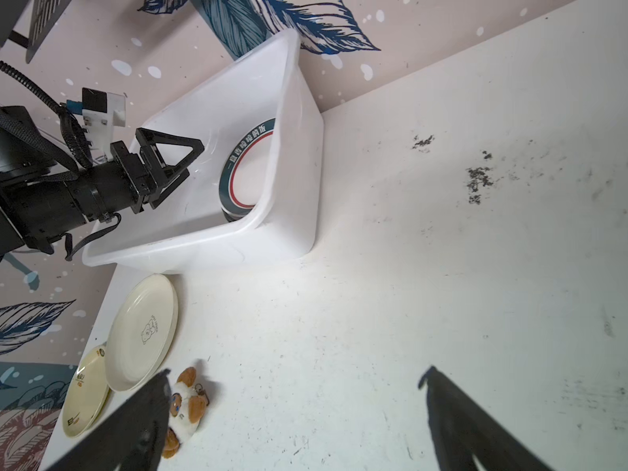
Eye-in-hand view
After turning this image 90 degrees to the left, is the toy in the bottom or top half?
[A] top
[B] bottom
B
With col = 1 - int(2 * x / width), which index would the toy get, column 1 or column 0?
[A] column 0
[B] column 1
B
